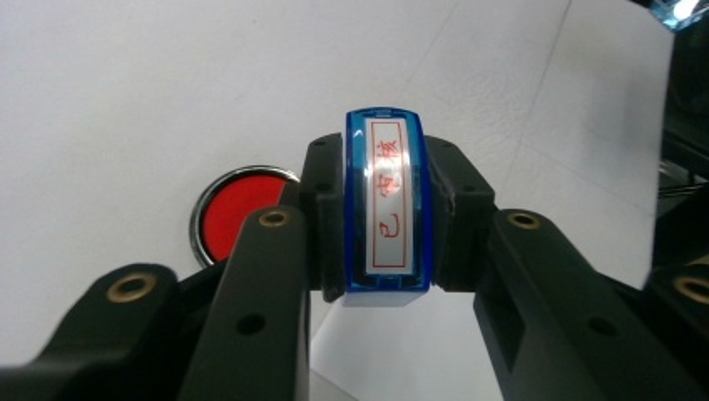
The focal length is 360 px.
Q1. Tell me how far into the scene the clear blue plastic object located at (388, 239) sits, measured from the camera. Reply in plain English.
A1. Looking through the camera, the clear blue plastic object located at (388, 239) is about 9.3cm away.

